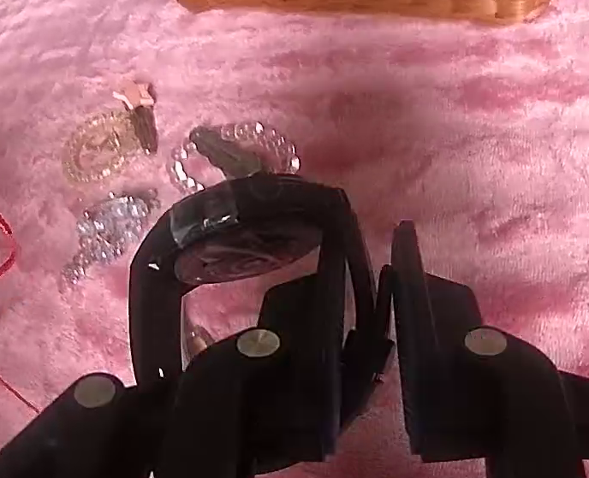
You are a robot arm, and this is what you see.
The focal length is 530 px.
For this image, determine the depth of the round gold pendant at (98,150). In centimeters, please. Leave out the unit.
27.7
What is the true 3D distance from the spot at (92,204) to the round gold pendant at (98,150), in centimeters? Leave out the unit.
3.9
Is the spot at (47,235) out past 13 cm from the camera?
Yes.
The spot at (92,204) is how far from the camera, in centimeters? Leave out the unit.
25.5
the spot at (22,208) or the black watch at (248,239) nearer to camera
black watch at (248,239)
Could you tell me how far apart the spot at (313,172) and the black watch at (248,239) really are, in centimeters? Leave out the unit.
11.2
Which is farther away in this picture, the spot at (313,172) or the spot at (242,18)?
spot at (242,18)
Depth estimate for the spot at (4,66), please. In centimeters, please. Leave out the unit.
38.2
